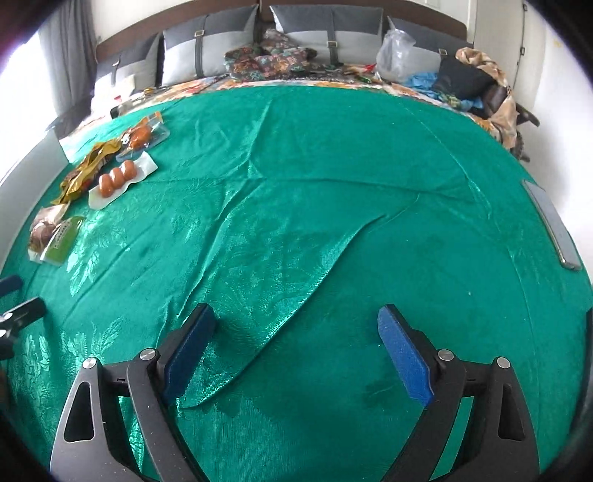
Under 40 centimetres from the camera, the spot at (434, 96)? True or false? False.
How much extra distance from the camera does the spot at (417, 307) have compared with the spot at (227, 438)? Report lengths in cm. 4.0 centimetres.
Is the spot at (255, 248) or the spot at (245, 436) the nearer one? The spot at (245, 436).
